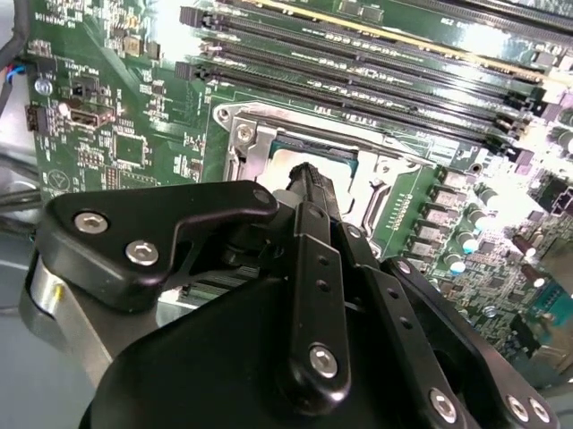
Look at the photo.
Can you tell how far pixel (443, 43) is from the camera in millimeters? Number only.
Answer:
149
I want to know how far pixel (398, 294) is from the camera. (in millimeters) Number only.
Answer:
97
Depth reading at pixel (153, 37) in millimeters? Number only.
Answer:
157
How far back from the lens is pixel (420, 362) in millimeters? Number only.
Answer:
75
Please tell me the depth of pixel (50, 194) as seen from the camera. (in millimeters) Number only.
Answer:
202
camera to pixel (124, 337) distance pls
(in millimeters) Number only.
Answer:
68
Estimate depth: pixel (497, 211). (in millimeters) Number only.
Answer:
184
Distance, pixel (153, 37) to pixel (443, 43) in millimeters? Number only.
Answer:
127
